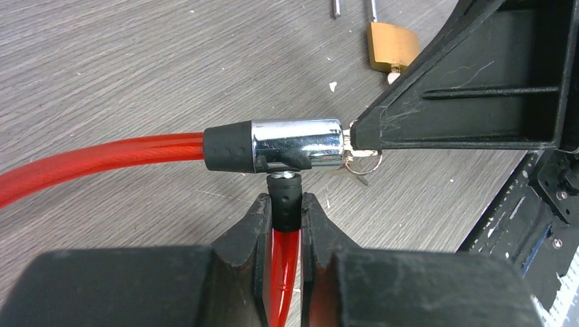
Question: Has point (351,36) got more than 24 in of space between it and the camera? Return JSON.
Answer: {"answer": false}

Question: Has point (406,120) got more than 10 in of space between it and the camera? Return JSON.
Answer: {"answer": false}

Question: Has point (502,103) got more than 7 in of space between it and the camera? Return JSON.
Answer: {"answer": false}

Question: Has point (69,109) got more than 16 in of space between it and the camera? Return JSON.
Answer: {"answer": false}

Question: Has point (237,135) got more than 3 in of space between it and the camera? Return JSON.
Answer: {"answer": true}

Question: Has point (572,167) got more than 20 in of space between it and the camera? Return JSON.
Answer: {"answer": false}

